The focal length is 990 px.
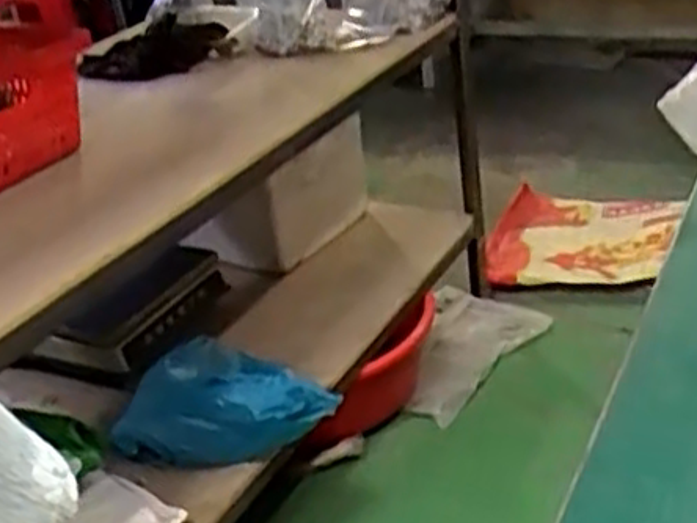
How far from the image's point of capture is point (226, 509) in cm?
125.0

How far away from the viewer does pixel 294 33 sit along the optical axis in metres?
1.638

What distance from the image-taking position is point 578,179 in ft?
7.577

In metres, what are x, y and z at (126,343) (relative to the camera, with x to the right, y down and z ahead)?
(-0.347, 0.128, 1.543)

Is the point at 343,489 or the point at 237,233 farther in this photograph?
the point at 237,233

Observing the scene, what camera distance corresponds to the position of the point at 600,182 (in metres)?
2.255

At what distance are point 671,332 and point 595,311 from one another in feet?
4.330

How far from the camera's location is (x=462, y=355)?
1724mm

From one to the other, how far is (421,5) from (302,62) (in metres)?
0.219

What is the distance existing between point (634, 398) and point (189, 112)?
3.804 ft

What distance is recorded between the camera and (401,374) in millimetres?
1637

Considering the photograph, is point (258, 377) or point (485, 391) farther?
point (485, 391)

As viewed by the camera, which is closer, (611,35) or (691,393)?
(691,393)

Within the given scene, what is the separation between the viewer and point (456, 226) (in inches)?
67.79

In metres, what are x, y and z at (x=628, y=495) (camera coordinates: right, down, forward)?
(0.116, 0.097, 0.407)

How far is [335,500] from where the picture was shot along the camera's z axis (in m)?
1.475

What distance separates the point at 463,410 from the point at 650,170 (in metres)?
0.874

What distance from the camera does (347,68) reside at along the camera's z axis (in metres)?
1.470

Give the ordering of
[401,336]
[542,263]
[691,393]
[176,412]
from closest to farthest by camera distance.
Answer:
[691,393] < [176,412] < [401,336] < [542,263]

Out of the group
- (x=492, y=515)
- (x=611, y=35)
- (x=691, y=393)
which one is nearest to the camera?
(x=691, y=393)

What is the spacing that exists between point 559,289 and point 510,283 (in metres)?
0.111

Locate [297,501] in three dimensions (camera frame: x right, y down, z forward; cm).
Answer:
(-7.7, 36.2, 148.1)
